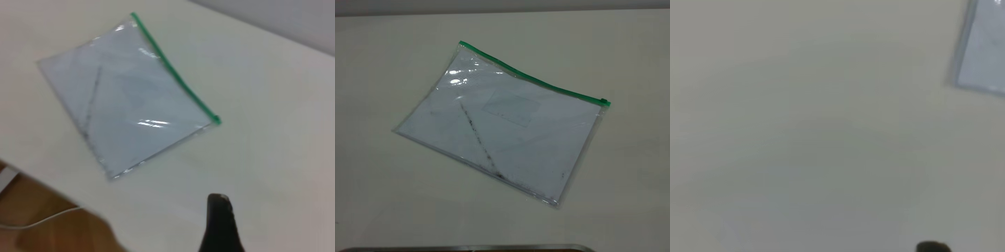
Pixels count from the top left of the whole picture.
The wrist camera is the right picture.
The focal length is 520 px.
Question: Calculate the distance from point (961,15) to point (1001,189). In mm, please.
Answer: 213 mm

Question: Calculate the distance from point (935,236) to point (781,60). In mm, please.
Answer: 263 mm

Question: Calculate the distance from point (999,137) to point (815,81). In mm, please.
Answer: 210 mm

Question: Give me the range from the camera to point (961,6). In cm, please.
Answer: 62.1 cm

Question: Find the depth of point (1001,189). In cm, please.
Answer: 52.8 cm

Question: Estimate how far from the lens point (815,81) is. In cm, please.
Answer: 59.6 cm

